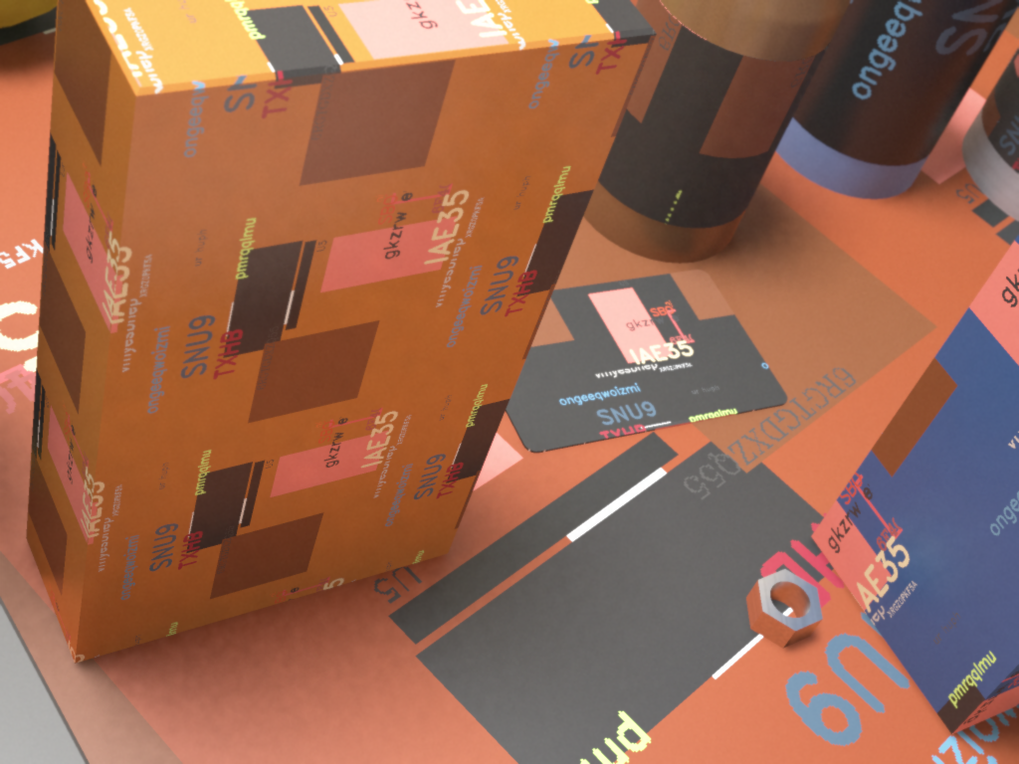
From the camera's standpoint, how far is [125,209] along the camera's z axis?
0.795 feet

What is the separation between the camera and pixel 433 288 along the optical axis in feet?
0.974

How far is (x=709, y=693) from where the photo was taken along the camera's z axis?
37.9cm

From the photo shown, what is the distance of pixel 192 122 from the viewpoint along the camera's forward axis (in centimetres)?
23.5

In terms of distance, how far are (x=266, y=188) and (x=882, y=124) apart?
0.980 feet

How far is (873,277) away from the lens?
1.638 ft

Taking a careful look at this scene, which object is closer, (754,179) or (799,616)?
(799,616)

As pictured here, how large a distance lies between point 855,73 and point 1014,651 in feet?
0.674

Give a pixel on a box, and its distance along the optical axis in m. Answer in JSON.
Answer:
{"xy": [295, 285], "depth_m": 0.276}

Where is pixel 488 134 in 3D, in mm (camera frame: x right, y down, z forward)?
(-4, -42, 270)

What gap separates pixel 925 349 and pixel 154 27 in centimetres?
31.0

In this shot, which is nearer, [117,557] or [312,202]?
[312,202]

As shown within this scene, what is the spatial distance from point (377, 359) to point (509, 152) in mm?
53

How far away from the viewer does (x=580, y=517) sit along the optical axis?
404 mm

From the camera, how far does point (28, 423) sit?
379 millimetres

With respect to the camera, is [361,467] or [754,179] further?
[754,179]

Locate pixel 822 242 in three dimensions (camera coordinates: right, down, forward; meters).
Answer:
(0.100, -0.045, 0.504)

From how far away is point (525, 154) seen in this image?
27.9 cm
